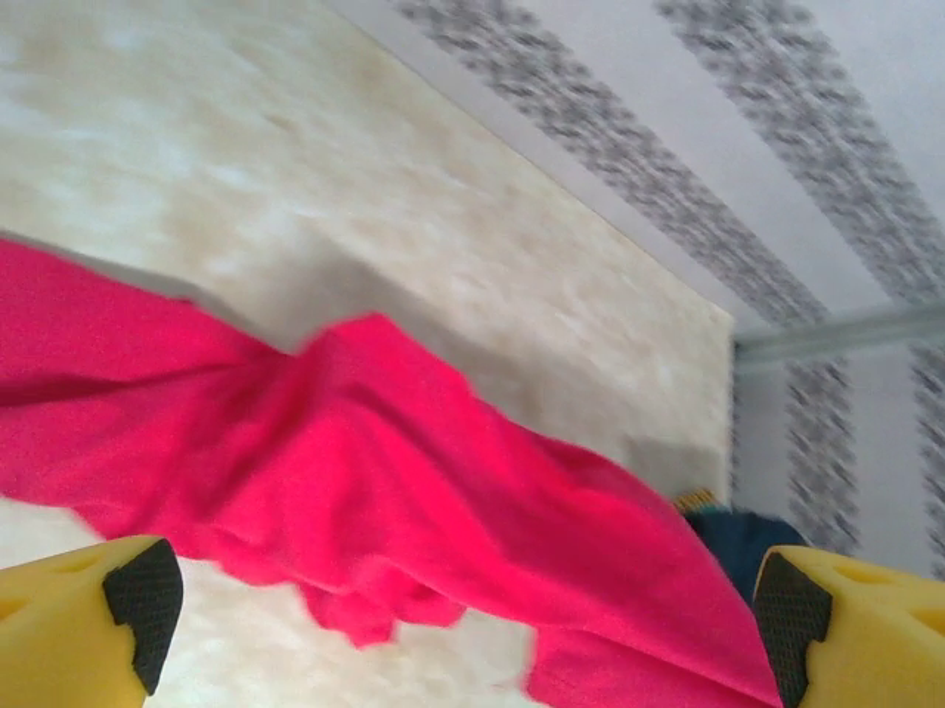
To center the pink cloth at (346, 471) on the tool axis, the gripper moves 5.8 centimeters to the left and 9.9 centimeters down.
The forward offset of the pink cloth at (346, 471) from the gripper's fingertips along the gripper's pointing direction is 15.7 centimeters.
